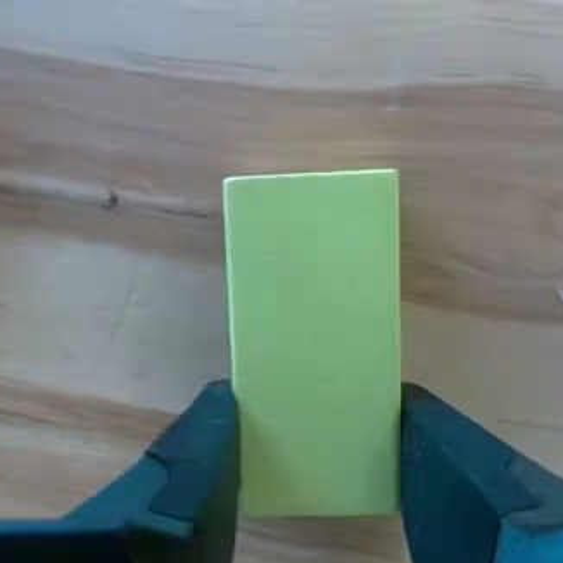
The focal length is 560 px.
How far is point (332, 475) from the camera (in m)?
0.10
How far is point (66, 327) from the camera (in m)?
0.11
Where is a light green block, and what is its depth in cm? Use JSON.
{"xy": [309, 223], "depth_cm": 9.1}
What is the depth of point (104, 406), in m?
0.11
